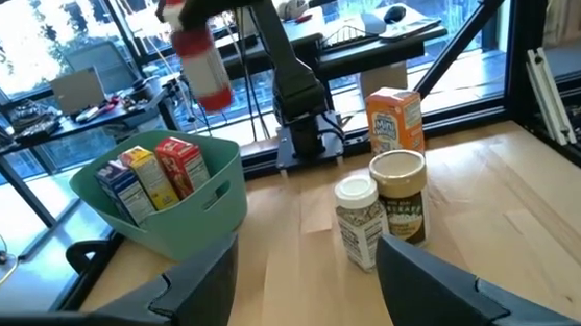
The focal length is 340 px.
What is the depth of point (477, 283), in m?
0.071
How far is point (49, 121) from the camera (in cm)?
210.9
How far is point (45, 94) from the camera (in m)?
3.289
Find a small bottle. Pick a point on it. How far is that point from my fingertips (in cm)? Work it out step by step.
Where the fingertips would meet: pixel (306, 248), depth: about 11.0 cm
Small bottle: pixel (359, 210), depth: about 35.3 cm
Forward = object depth - fingertip depth = 35.3 - 11.0 = 24.3 cm
Right of the fingertips: about 7.8 cm
Down from the fingertips: about 0.3 cm
Distance = sqrt(forward^2 + right^2 + down^2) = sqrt(24.3^2 + 7.8^2 + 0.3^2) = 25.5 cm
